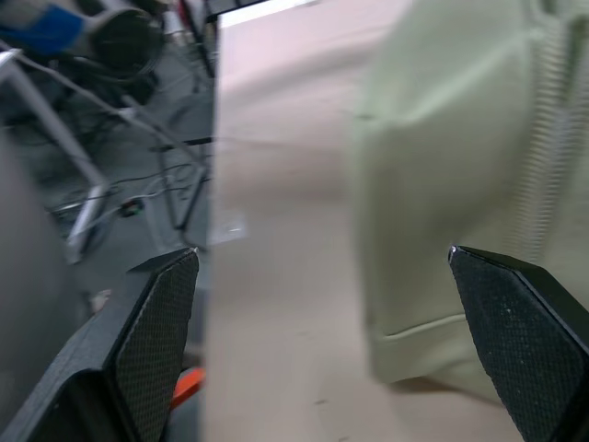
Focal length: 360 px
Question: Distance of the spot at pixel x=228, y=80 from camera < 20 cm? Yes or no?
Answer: No.

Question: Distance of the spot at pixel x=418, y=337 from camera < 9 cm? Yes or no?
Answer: No.

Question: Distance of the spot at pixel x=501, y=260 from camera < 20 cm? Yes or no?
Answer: Yes.

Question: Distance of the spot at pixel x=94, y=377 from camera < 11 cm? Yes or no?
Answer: Yes.

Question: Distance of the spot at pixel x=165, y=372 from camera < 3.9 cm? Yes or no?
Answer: No.

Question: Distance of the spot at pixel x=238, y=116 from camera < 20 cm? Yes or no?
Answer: No.

